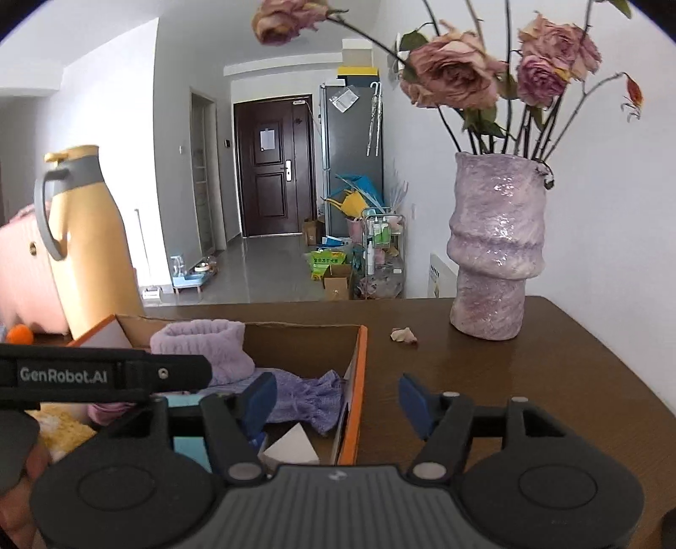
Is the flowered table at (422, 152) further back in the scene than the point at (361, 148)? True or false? I'd need a view that shows the flowered table, and this one doesn't.
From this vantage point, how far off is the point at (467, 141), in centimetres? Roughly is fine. 88 cm
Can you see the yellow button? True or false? false
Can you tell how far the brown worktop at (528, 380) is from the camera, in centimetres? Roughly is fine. 30 cm
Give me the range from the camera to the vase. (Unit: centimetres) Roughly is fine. 33 cm
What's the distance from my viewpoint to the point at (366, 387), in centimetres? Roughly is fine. 31 cm
